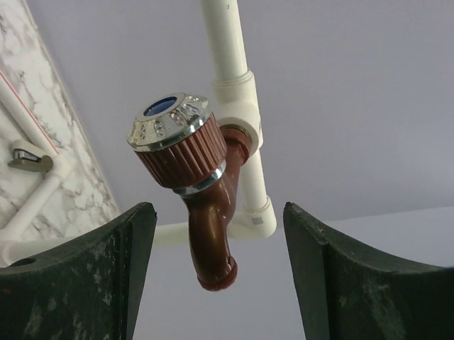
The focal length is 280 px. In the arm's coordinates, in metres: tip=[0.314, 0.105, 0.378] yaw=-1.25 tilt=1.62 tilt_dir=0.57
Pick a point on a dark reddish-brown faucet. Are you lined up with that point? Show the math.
Dark reddish-brown faucet: pixel (194, 157)
Going straight down, the gripper lands: left of the picture
Error right in the picture ≈ -0.044 m, ignoring height (the point only appears right of the landing spot because of the viewpoint)
Error up in the picture ≈ -0.019 m
Picture right, in the arm's axes = (cos(yaw), sin(yaw)) = (cos(-1.25), sin(-1.25)) = (0.315, -0.949)
Picture up, in the arm's axes = (-sin(yaw), cos(yaw)) = (0.949, 0.315)
Move = error right * picture right + error up * picture up = -0.044 * (0.315, -0.949) + (-0.019) * (0.949, 0.315) = (-0.032, 0.036) m
Goal = tip + move = (0.314, 0.105) + (-0.032, 0.036) = (0.282, 0.141) m
Length of the move = sqrt((-0.032)^2 + 0.036^2) = 0.048 m
Lined up (within 0.02 m)? 0.048 >= 0.02, so no
